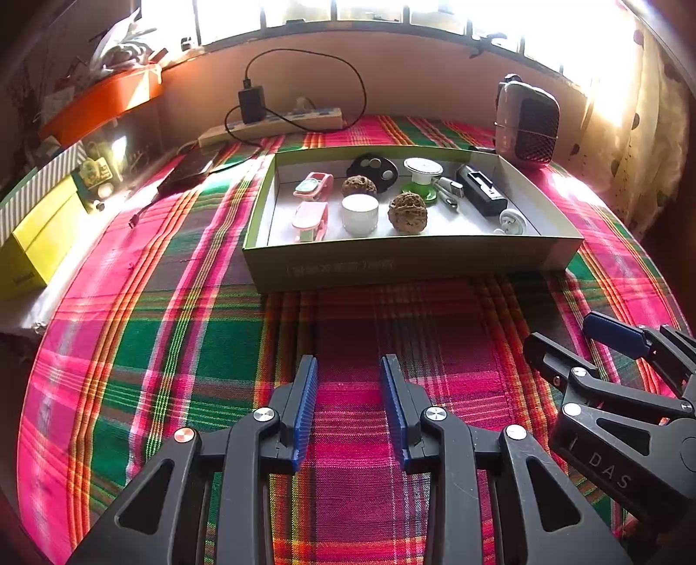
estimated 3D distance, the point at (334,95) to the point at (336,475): 28 in
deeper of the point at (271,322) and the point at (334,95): The point at (334,95)
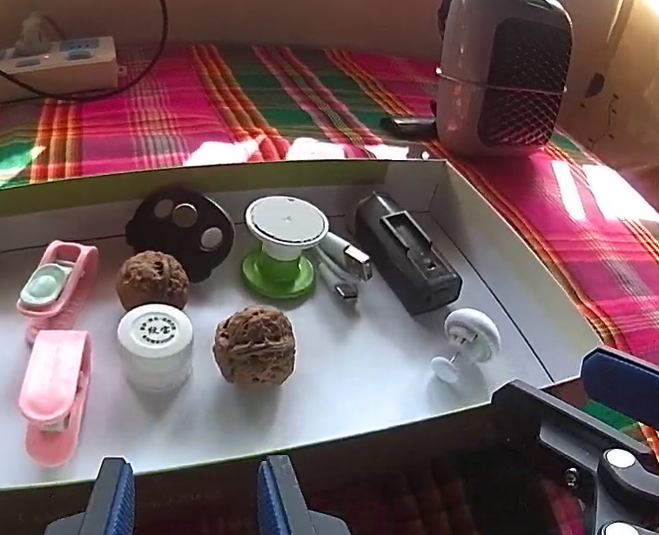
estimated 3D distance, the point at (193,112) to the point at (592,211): 12 in
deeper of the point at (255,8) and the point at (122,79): The point at (255,8)
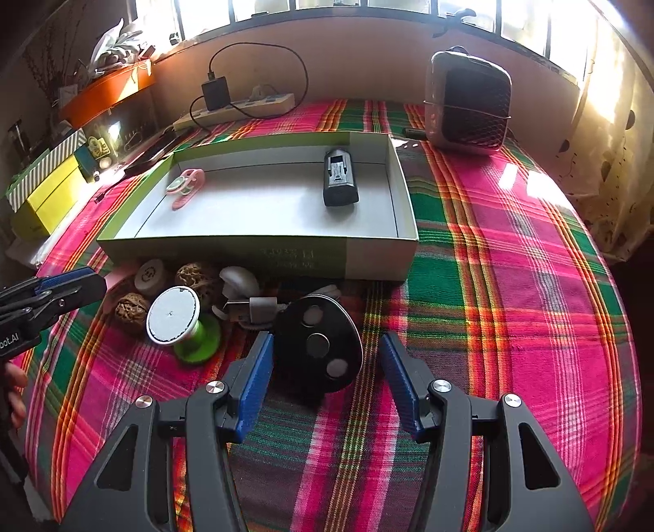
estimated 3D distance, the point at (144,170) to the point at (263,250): 13 in
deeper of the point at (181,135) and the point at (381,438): The point at (181,135)
